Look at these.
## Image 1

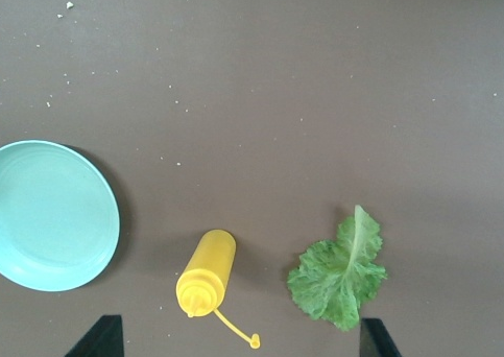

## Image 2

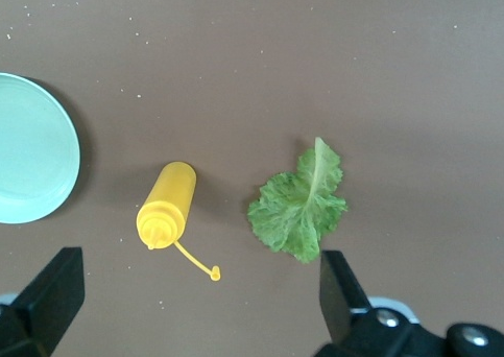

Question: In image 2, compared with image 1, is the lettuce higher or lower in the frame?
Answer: higher

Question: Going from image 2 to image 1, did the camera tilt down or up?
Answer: up

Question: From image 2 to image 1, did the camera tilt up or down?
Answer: up

